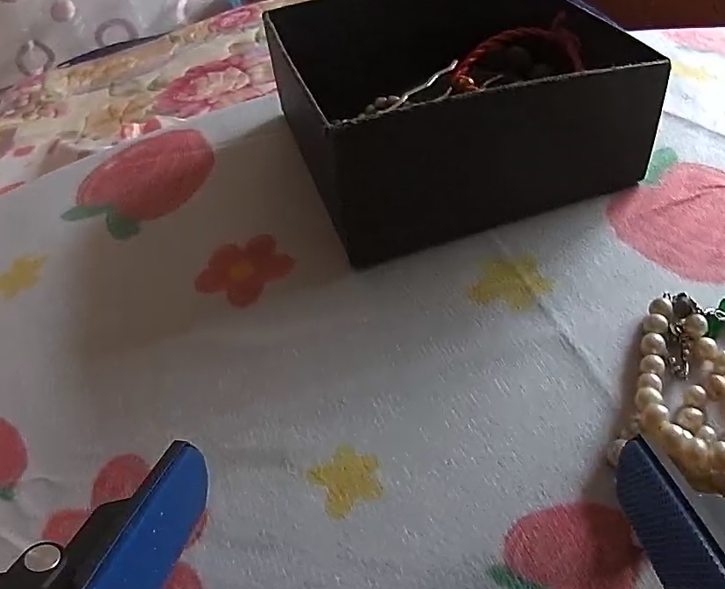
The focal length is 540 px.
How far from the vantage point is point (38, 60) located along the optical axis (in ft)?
5.370

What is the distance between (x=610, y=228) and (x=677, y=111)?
0.115 meters

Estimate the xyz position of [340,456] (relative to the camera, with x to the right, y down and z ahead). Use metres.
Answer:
(-0.006, 0.044, 0.141)

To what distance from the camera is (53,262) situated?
21.7 cm

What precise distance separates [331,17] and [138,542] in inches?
9.14

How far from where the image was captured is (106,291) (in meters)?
0.197

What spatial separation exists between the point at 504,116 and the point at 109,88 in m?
1.172

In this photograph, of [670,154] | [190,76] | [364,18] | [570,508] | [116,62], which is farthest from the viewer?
[116,62]

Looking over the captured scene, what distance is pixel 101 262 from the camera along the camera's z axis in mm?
210

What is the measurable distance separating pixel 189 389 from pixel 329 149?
0.279 ft

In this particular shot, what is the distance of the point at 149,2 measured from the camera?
65.63 inches

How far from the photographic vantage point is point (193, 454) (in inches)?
4.29

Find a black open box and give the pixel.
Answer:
[485,136]

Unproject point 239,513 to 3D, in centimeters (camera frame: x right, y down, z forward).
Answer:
(-3.4, 5.8, 13.3)

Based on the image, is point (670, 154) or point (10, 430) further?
point (670, 154)

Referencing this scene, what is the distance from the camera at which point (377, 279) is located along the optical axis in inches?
7.17

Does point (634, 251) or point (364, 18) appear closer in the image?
point (634, 251)

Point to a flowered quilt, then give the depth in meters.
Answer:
(134, 86), 1.053 meters

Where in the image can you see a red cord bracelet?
[517,45]

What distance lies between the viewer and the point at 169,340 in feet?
0.579
